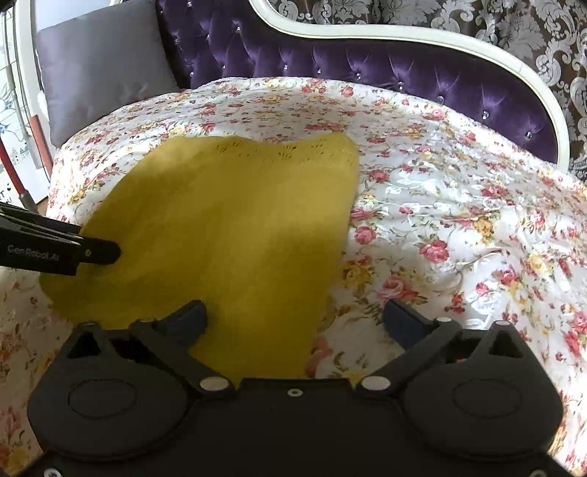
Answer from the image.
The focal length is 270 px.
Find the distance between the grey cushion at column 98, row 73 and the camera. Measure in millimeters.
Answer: 419 mm
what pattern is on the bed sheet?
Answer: Floral print on white
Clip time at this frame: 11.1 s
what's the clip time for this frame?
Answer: The clip time is 11.1 s.
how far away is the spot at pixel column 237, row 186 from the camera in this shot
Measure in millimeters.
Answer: 194 mm
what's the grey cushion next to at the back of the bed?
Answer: It's next to the purple headboard.
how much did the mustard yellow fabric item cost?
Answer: Can't tell its price from the photo.
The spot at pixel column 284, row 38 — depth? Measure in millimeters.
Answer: 545 mm
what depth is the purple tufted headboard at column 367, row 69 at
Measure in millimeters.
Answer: 478 mm
